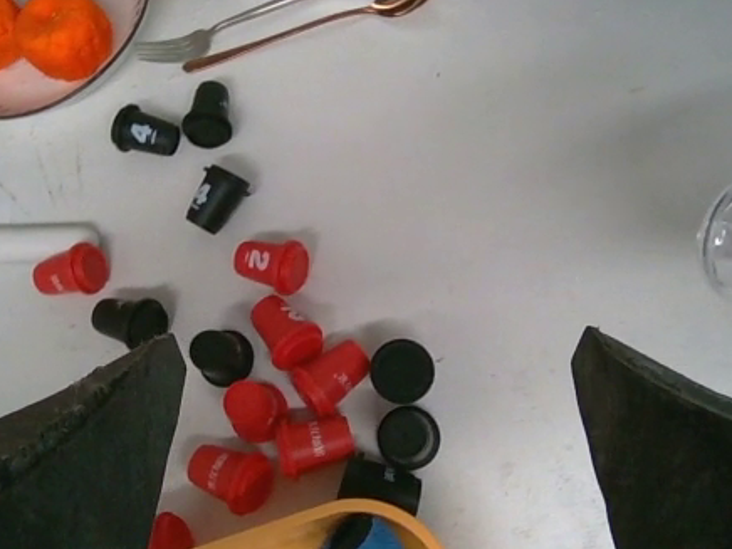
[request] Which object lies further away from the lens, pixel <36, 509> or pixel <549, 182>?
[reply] Pixel <549, 182> is the farther one.
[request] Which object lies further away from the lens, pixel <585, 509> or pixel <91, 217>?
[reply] Pixel <91, 217> is the farther one.
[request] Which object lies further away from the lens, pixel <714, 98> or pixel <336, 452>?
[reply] Pixel <714, 98> is the farther one.
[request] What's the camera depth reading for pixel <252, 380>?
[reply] Looks like 423 mm.
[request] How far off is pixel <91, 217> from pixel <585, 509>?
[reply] 384 mm
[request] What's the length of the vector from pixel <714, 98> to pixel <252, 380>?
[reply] I get 360 mm.
